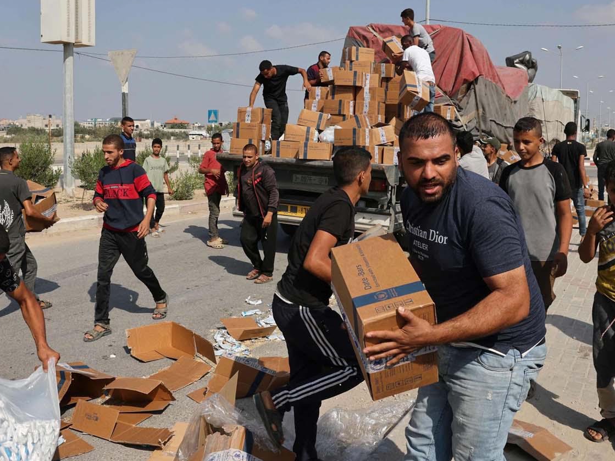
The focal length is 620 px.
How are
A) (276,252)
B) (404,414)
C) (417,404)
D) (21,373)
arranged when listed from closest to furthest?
(417,404)
(404,414)
(21,373)
(276,252)

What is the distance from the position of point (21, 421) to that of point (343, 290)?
68.7 inches

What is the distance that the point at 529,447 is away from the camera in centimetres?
357

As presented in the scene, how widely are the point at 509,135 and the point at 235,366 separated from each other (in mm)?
8472

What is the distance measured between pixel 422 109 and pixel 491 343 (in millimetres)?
7606

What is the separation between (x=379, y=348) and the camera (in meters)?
2.18

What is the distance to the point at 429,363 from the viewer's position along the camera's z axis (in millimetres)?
2304

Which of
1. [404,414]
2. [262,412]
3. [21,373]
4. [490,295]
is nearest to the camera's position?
[490,295]

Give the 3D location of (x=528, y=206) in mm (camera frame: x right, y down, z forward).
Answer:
(1555, -171, 4354)

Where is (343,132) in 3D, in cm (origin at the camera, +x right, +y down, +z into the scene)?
(51, -141, 880)

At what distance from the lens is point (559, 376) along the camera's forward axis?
16.1 ft

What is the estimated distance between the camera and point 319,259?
3201mm

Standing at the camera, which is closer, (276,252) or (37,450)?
(37,450)

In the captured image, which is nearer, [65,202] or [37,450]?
[37,450]

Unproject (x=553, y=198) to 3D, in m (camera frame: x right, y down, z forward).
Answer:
(1.73, -0.23, 4.36)

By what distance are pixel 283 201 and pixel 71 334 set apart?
4120 mm

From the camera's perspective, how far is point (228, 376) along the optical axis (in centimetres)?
412

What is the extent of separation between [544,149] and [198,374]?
33.9ft

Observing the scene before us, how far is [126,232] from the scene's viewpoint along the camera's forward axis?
19.2ft

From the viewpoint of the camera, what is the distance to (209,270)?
863cm

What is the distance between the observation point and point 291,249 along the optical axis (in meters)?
3.47

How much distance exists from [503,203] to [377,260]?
514mm

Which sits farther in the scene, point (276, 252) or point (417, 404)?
point (276, 252)
